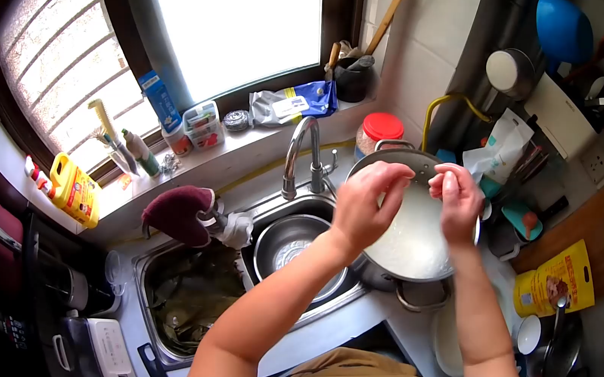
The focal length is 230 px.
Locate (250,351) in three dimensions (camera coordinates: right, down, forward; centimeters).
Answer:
(-6.8, 19.7, 22.7)

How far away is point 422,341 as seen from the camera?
0.43 meters

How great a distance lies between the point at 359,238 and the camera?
25.3cm

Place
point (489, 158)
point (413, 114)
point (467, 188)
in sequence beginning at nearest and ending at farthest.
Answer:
point (467, 188) < point (489, 158) < point (413, 114)

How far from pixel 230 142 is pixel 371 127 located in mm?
389

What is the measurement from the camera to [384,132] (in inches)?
22.68

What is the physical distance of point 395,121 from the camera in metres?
0.59

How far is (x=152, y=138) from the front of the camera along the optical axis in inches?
23.16

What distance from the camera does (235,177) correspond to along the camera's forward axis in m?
0.66

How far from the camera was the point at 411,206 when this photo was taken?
1.815ft

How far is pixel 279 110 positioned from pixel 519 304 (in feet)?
3.19

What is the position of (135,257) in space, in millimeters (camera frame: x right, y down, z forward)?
(-550, 221, 595)

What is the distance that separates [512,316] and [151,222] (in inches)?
38.99

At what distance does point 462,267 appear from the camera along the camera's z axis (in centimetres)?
24.7

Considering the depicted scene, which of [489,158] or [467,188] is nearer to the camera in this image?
[467,188]

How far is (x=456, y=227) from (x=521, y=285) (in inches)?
24.29

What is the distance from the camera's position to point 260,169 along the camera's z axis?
0.68m

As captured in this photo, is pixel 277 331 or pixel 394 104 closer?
pixel 277 331

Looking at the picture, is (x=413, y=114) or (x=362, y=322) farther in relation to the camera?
(x=413, y=114)

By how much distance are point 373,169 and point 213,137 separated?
470 millimetres

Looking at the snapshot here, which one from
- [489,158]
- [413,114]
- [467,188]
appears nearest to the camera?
[467,188]

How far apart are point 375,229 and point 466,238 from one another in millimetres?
136

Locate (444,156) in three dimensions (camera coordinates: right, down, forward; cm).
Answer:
(42.8, -9.7, 60.6)
